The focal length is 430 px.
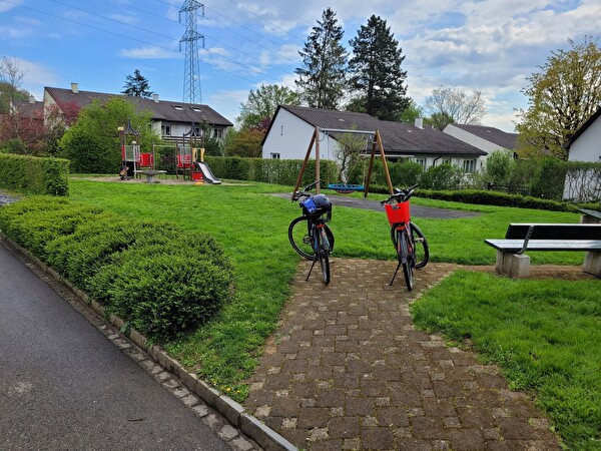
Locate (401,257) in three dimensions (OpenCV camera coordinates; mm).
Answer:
(1192, 374, 5090)

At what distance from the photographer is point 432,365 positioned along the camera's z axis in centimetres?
344

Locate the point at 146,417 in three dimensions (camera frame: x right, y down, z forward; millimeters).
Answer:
(-1095, 1366, 3061)

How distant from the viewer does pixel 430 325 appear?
4.11 meters

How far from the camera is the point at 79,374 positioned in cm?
367

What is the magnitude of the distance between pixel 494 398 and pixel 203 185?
17.8 metres

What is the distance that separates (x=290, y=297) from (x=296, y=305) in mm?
268

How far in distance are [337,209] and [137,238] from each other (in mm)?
7250

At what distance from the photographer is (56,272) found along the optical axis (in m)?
6.42

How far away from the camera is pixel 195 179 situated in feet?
73.8

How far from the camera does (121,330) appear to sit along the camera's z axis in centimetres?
443

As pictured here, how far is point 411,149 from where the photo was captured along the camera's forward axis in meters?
30.9

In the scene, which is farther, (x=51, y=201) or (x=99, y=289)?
(x=51, y=201)

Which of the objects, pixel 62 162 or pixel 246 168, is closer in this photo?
pixel 62 162

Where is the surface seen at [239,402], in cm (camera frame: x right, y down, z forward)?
(-44, 127, 309)

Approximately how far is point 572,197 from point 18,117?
107ft

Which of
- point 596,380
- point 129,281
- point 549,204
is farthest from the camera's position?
point 549,204

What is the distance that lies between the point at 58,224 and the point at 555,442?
7.52 meters

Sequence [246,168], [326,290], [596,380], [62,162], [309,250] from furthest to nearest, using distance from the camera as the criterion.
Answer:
[246,168] > [62,162] > [309,250] > [326,290] > [596,380]

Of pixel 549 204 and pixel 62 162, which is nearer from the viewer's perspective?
pixel 62 162

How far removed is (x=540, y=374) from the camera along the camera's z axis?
3135 millimetres

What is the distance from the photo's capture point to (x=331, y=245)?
609cm

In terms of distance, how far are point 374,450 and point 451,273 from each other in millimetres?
3830
